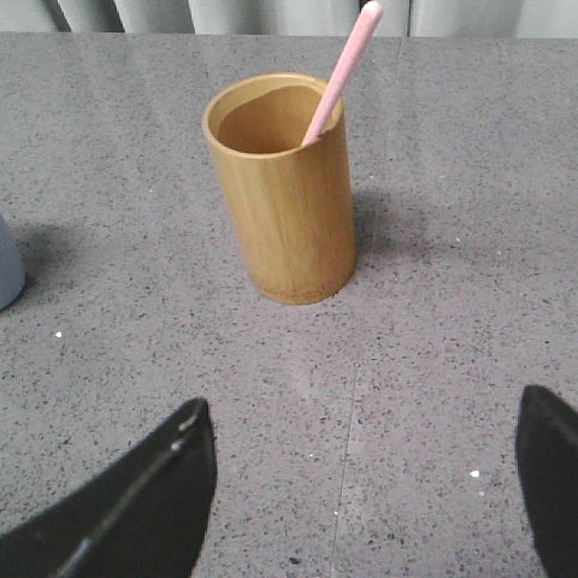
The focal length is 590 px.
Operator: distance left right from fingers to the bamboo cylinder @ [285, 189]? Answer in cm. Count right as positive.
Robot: -4.6
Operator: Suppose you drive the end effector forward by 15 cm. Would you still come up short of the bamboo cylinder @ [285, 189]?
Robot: Yes
